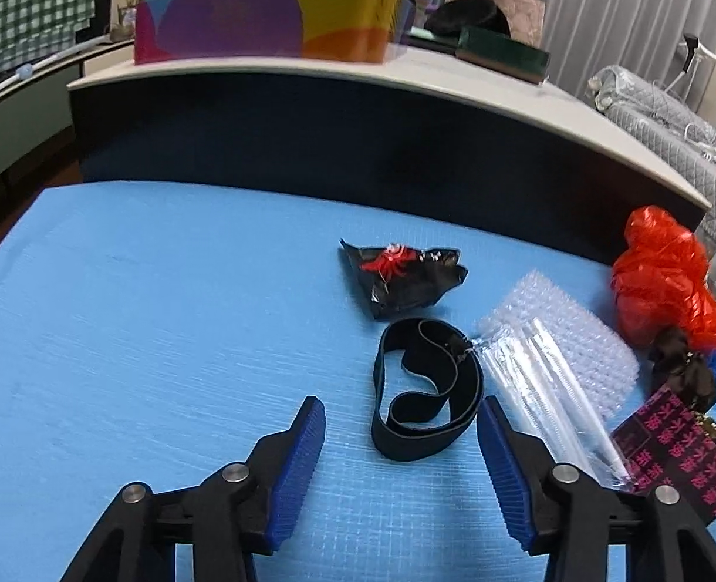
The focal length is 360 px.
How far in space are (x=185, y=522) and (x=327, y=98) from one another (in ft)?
0.762

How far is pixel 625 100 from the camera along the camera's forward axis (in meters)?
1.065

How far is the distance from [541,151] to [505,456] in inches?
7.98

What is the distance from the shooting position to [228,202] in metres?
0.254

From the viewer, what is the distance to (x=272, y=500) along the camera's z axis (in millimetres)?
70

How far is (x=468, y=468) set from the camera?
131mm

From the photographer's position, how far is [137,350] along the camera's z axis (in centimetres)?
15.5

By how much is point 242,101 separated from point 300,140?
2.09 inches

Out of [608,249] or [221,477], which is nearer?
[221,477]

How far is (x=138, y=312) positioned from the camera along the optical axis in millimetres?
172

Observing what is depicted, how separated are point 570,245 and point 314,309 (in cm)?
20.1

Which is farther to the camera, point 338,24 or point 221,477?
point 338,24

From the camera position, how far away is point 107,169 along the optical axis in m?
0.274

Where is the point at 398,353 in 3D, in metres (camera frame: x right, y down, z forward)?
(0.019, 0.030, 0.172)

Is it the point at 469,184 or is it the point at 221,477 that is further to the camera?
the point at 469,184

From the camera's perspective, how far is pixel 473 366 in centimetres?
13.6

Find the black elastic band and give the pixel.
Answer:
(426, 394)

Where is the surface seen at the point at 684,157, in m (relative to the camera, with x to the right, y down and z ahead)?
(0.915, -0.414, 0.669)
